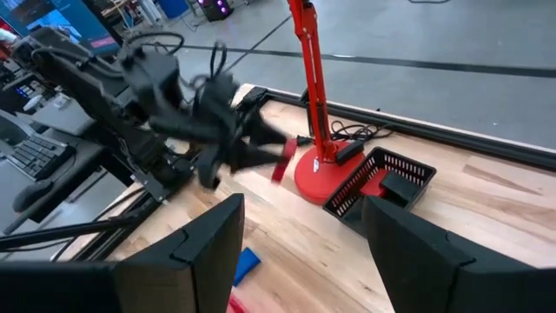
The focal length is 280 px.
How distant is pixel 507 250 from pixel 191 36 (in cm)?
557.9

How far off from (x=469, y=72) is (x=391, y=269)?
2.226m

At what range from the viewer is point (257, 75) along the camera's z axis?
302.0 centimetres

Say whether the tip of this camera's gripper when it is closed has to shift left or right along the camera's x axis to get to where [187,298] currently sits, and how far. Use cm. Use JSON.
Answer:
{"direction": "left", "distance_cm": 2.9}

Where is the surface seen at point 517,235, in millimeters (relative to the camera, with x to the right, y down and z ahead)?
(327, 106, 382)

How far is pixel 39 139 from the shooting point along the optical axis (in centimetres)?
113.9

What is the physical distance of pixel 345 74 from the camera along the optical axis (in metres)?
2.386

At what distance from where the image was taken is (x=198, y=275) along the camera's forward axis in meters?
0.062

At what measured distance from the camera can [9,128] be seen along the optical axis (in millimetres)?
2439

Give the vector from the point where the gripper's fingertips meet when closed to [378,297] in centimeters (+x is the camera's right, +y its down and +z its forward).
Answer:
(13.1, 18.0, 28.8)

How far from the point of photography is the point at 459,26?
222.5 cm

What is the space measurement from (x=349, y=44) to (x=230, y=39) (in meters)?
2.095

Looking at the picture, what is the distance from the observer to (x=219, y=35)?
4498 millimetres

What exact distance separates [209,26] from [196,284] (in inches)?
222.60

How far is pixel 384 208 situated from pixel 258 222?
499 mm

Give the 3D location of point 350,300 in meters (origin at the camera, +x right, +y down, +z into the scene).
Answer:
(0.105, 0.208, 0.409)

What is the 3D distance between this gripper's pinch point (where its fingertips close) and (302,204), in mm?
454

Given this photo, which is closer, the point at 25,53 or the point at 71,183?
the point at 25,53

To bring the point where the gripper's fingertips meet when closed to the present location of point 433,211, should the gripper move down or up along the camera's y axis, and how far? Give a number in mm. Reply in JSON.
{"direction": "down", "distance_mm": 67}

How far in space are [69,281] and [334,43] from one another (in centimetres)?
308.9

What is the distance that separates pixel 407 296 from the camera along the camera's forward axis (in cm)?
7.6

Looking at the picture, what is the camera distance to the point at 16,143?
2.509 meters

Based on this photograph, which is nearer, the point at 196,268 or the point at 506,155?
the point at 196,268

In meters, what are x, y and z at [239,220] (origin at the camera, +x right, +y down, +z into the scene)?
(-0.013, 0.021, 0.094)

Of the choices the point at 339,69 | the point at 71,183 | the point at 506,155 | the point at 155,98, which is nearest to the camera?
the point at 155,98

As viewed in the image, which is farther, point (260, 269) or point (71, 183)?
point (71, 183)

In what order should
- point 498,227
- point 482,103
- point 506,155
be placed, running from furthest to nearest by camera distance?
1. point 482,103
2. point 506,155
3. point 498,227
